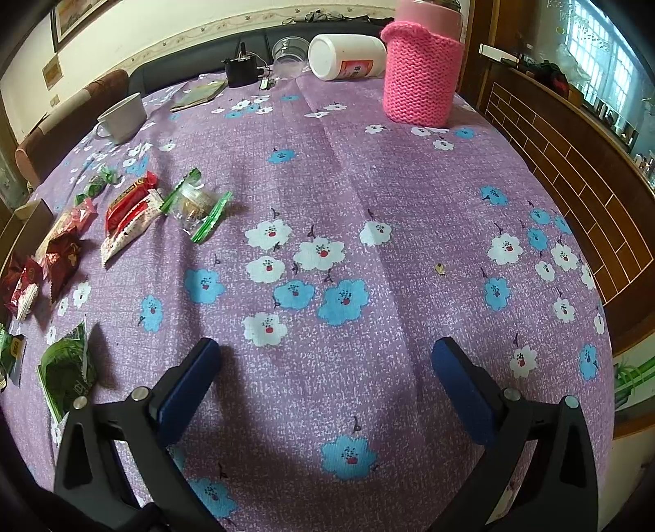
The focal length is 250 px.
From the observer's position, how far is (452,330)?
0.11 metres

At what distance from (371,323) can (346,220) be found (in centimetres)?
6.5

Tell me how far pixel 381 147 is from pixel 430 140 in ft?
0.17

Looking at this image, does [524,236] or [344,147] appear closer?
[524,236]

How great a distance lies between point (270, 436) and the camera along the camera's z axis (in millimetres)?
87

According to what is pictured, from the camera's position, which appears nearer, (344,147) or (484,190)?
(484,190)

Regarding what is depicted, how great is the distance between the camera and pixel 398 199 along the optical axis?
6.17 inches

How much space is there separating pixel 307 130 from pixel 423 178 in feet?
0.40

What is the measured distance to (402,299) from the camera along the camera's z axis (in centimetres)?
12.1

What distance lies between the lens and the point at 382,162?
0.587 ft

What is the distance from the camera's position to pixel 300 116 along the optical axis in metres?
0.24

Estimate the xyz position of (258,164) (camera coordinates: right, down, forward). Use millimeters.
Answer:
(-54, -85, 186)

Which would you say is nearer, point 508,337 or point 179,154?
point 508,337

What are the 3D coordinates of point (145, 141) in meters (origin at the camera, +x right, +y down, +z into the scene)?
(-0.223, -0.159, 0.222)

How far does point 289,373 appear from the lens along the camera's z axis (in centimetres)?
10.3

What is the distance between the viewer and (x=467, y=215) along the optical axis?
0.15 metres

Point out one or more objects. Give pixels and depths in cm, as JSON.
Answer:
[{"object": "pink knitted-sleeve bottle", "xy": [421, 77], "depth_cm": 16.9}, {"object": "counter", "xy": [368, 171], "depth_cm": 17.3}]

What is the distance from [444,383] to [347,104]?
0.975ft
